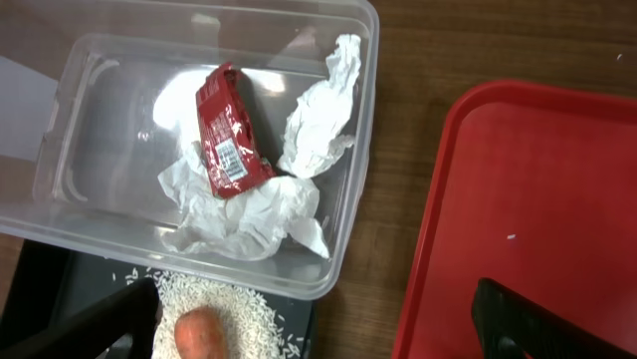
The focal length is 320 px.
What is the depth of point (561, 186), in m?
0.261
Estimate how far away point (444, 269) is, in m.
0.267
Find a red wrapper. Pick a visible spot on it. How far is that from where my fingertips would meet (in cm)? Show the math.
Where the fingertips would meet: at (315, 295), depth ≈ 9.5 cm
Red wrapper: at (240, 170), depth ≈ 26.3 cm
Ahead = object depth - fingertip depth = 26.3 - 9.5 = 16.8 cm
Right of the fingertips ≈ -6.3 cm
Down from the fingertips ≈ -4.2 cm
Total distance = √(ahead² + right² + down²) = √(16.8² + (-6.3)² + (-4.2)²) = 18.4 cm
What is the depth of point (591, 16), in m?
0.277
